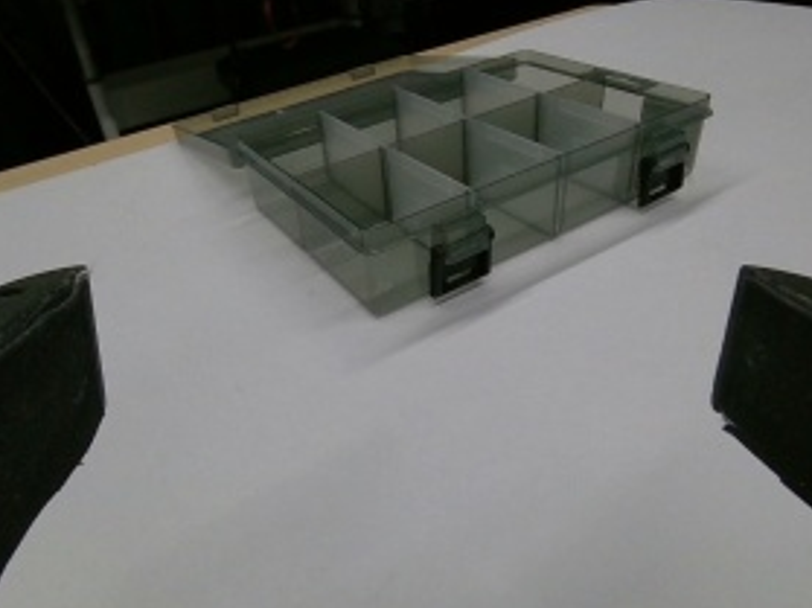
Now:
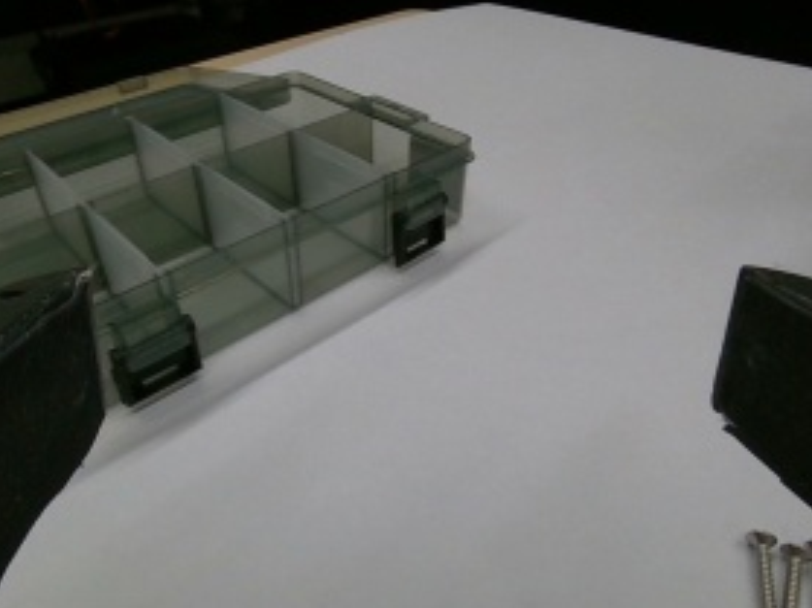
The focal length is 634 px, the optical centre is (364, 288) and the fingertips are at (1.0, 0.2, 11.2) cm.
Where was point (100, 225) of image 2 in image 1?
[401, 160]
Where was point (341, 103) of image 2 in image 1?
[571, 75]
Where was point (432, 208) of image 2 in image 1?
[675, 155]
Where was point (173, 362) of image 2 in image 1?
[469, 265]
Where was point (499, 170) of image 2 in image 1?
[723, 132]
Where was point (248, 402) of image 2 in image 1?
[530, 301]
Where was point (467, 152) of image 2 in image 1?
[704, 109]
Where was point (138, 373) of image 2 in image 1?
[451, 267]
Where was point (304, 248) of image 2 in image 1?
[570, 182]
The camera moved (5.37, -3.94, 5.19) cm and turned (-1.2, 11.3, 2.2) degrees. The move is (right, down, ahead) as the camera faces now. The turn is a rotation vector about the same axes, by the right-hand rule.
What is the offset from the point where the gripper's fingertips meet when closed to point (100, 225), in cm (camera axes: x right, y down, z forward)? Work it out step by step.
In image 1: (401, 160)
Lens distortion: small
With the camera's turn undone = (401, 160) rotated by (1.2, -11.3, -2.2) degrees = (270, 146)
Shift in x = 270 − 100 = 170 px
Pixels from centre = 270 − 364 = -94 px
Depth = (focal length × move right − pixels from centre × move ahead) / shift = (634 × 5.37 − (-94) × 5.19) / 170 = (3404.58 − (-487.86)) / 170 = 3892.44 / 170 = 22.9 cm
Right of the camera = (x − centre x) × depth / focal length = (100 − 364) × 22.9 / 634 = -9.5 cm
Down from the camera = (y − centre y) × depth / focal length = (225 − 288) × 22.9 / 634 = -2.3 cm
From the fingertips = (right, down, depth) − fingertips = (-9.5, -2.3, 22.9) − (1.0, 0.2, 11.2) = (-10.5, -2.5, 11.7) cm
Would closing now pinch that exact spot? no
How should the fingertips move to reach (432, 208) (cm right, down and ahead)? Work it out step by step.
In image 1: (675, 155)
Lens distortion: small
With the camera's turn undone = (675, 155) rotated by (1.2, -11.3, -2.2) degrees = (528, 142)
Shift in x = 528 − 432 = 96 px
Pixels from centre = 528 − 364 = 164 px
Depth = (focal length × move right − pixels from centre × move ahead) / shift = (634 × 5.37 − 164 × 5.19) / 96 = (3404.58 − 851.16) / 96 = 2553.42 / 96 = 26.6 cm
Right of the camera = (x − centre x) × depth / focal length = (432 − 364) × 26.6 / 634 = 2.9 cm
Down from the camera = (y − centre y) × depth / focal length = (208 − 288) × 26.6 / 634 = -3.4 cm
From the fingertips = (right, down, depth) − fingertips = (2.9, -3.4, 26.6) − (1.0, 0.2, 11.2) = (1.9, -3.6, 15.4) cm
Would closing now pinch that exact spot? no
